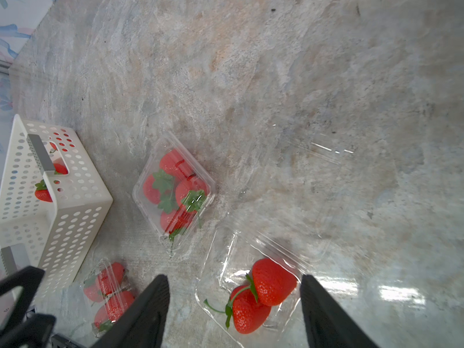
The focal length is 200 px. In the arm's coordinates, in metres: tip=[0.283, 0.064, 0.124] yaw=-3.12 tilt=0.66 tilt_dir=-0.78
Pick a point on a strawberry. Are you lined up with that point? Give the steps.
Strawberry: pixel (274, 280)
Where the gripper would land if lowered vertically: (293, 227)
Gap right in the image ≈ -0.010 m
Gap up in the image ≈ -0.040 m
Image right, in the arm's axes = (cos(yaw), sin(yaw)) = (cos(-3.12), sin(-3.12)) = (-1.000, -0.022)
Image up, in the arm's axes = (-sin(yaw), cos(yaw)) = (0.022, -1.000)
Move = gap right × image right + gap up × image up = -0.010 × (-1.000, -0.022) + (-0.040) × (0.022, -1.000) = (0.009, 0.040) m
New position = tip + move = (0.283, 0.064) + (0.009, 0.040) = (0.292, 0.104) m
Distance to move = √(0.009² + 0.040²) = 0.041 m
Lined up (within 0.02 m)? 0.041 ≥ 0.02, so no
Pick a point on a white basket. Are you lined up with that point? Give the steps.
White basket: pixel (56, 228)
Where the gripper would land if lowered vertically: (293, 227)
Gap right in the image ≈ -0.330 m
Gap up in the image ≈ -0.030 m
Image right, in the arm's axes = (cos(yaw), sin(yaw)) = (cos(-3.12), sin(-3.12)) = (-1.000, -0.022)
Image up, in the arm's axes = (-sin(yaw), cos(yaw)) = (0.022, -1.000)
Move = gap right × image right + gap up × image up = -0.330 × (-1.000, -0.022) + (-0.030) × (0.022, -1.000) = (0.329, 0.037) m
New position = tip + move = (0.283, 0.064) + (0.329, 0.037) = (0.612, 0.101) m
Distance to move = √(0.329² + 0.037²) = 0.331 m
Lined up (within 0.02 m)? 0.331 ≥ 0.02, so no
